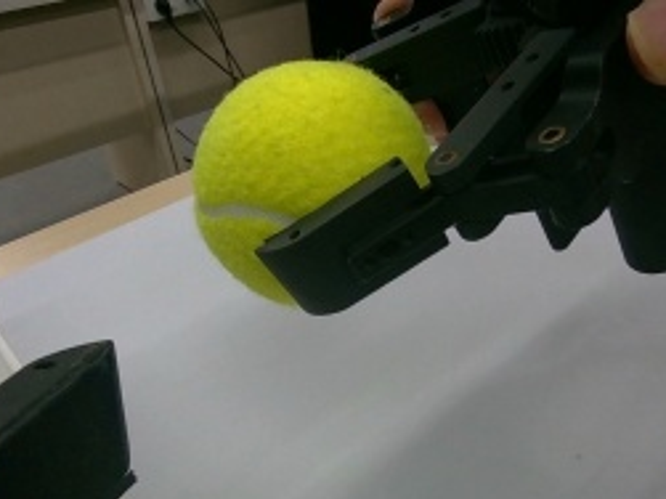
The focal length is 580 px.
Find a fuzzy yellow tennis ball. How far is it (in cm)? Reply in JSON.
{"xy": [314, 123], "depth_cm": 13.4}
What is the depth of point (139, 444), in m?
0.263
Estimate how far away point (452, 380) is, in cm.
28.3
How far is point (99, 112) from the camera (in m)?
1.513
